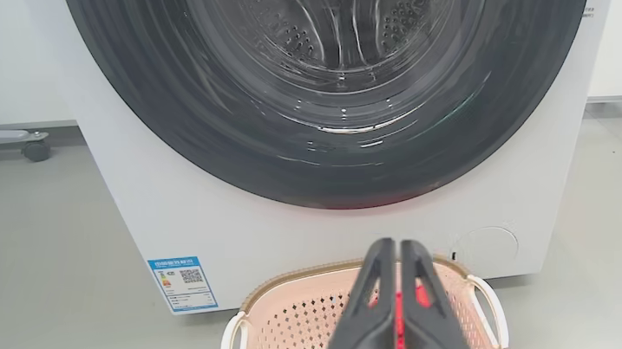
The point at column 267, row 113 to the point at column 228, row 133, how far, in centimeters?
4.4 cm
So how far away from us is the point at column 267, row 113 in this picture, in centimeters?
46.5 cm
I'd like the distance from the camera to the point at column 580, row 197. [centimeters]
77.7 cm
